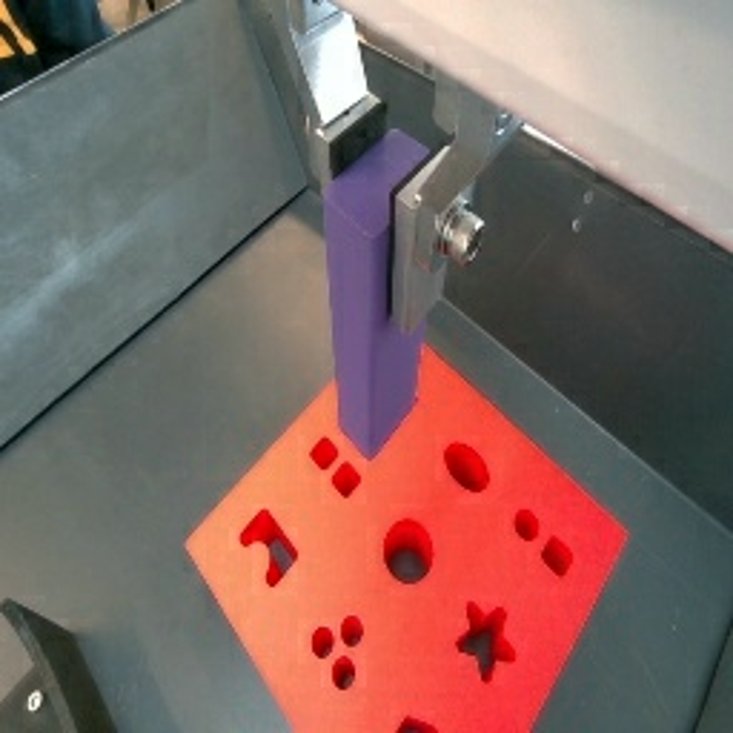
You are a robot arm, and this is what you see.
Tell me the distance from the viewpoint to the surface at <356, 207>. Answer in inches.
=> 4.9 in.
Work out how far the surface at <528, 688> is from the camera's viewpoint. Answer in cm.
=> 27.9 cm.
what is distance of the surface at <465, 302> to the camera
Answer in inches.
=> 18.7 in.
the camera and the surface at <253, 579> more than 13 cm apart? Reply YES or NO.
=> YES.
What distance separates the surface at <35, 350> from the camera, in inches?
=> 17.4 in.
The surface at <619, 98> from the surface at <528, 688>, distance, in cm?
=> 29.1 cm.
